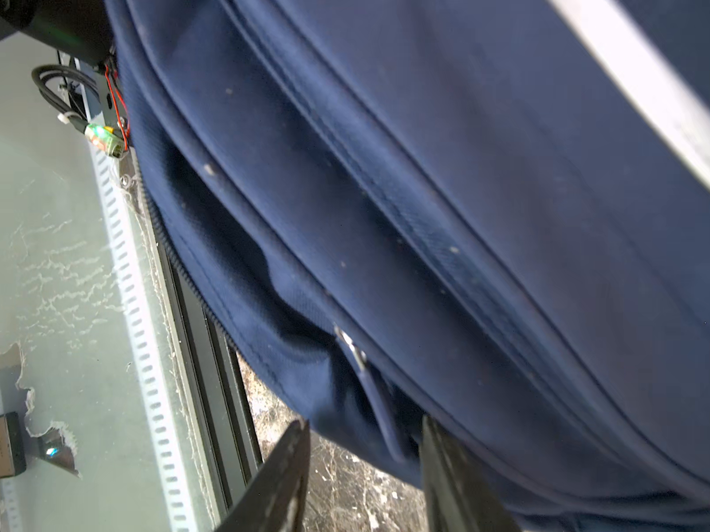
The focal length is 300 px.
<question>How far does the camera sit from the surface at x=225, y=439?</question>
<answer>10.3 inches or so.</answer>
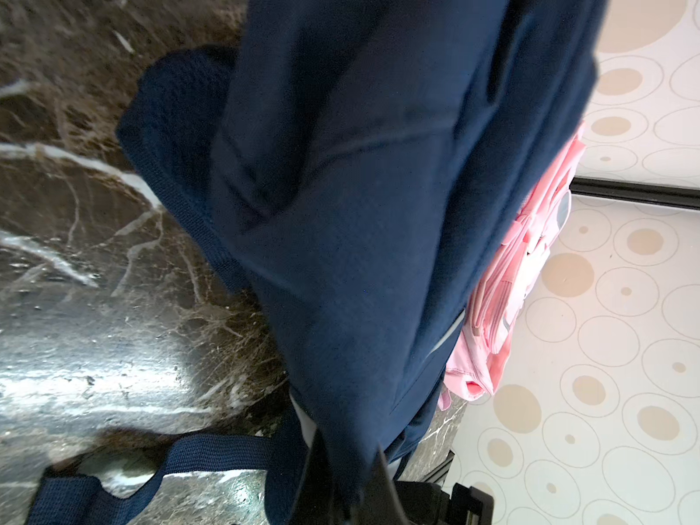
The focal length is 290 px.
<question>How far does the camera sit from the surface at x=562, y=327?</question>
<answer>28.6 inches or so.</answer>
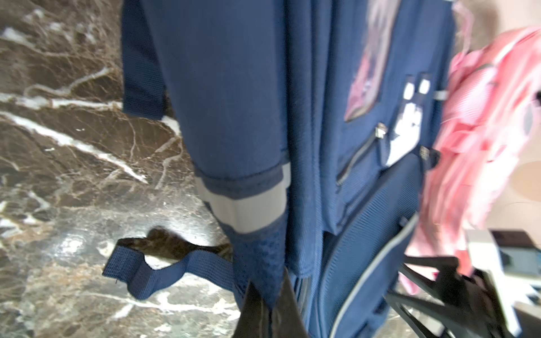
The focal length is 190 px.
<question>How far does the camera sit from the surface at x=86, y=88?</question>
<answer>4.8 inches or so.</answer>
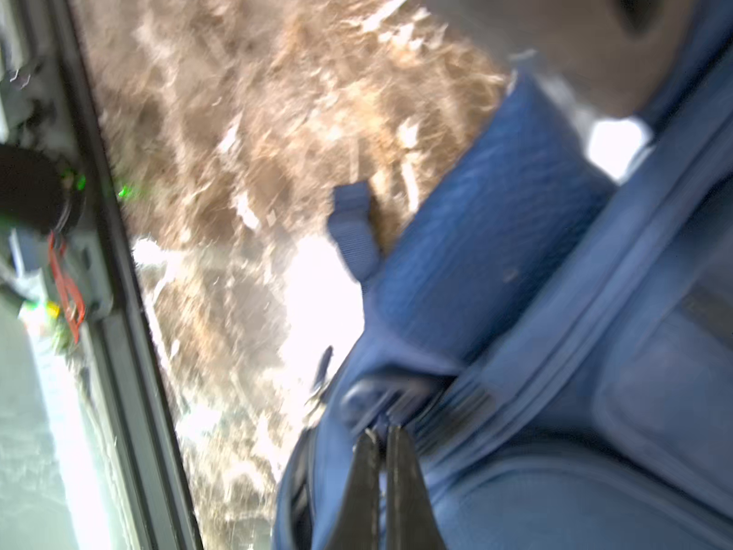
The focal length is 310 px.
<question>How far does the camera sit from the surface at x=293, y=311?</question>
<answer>8.7 inches or so.</answer>
